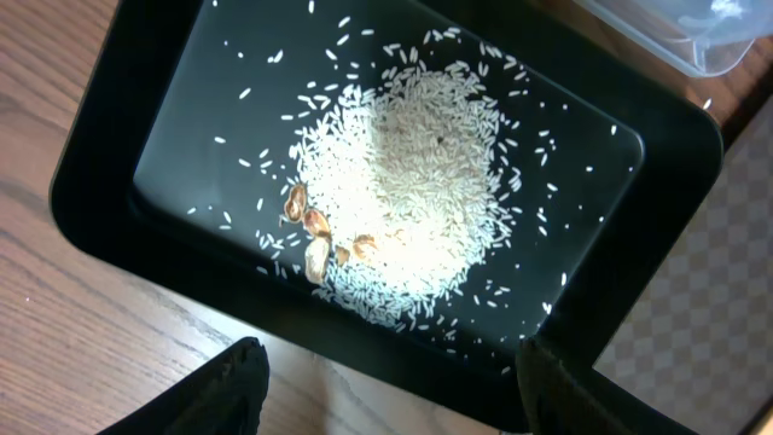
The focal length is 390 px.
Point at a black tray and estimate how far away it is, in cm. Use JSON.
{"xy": [656, 162], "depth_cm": 21.4}
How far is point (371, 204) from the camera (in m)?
0.21
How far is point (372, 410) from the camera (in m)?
0.25
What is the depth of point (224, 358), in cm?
8.0
